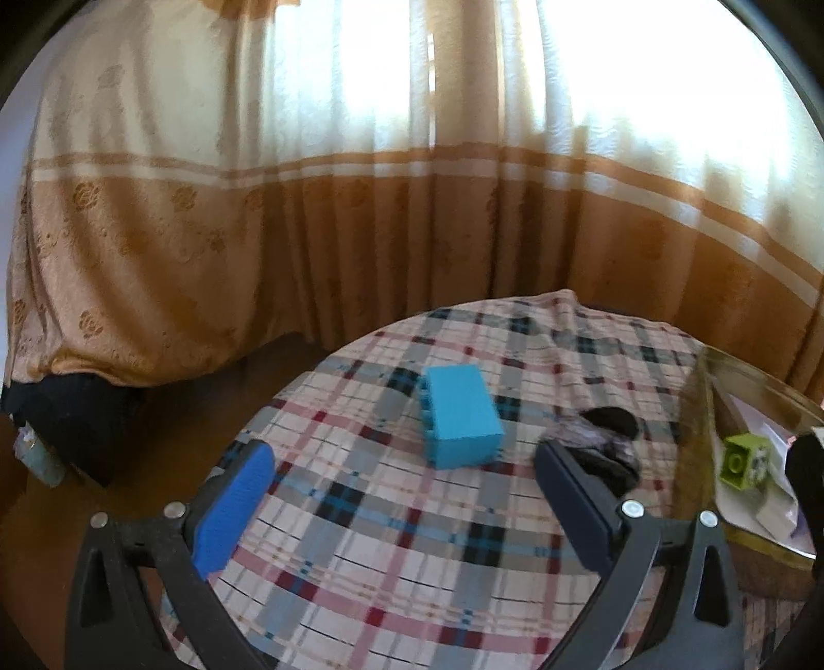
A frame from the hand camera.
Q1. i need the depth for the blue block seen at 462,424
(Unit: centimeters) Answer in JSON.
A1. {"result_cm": 17.4}

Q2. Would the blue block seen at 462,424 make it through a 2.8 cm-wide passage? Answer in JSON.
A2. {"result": false}

